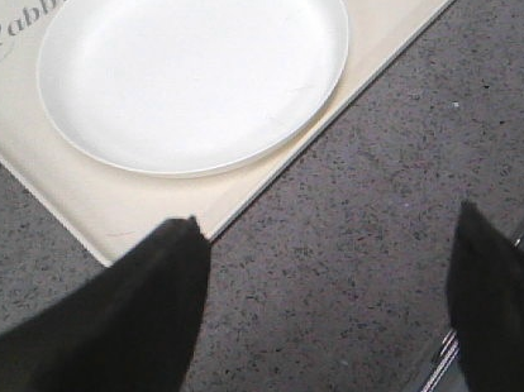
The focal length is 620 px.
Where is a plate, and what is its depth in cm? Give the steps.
Pixel: (191, 57)
Edge pixels: (39, 95), (347, 18)
Apparent size = sqrt((347 - 39)**2 + (95 - 18)**2) = 317 px
True size ~ 18.4 cm
Depth = focal length * true size / apparent size = 620 * 18.4 / 317 = 36.0 cm
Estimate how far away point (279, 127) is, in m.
0.35
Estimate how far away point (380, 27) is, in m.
0.39
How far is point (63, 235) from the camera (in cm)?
32.7
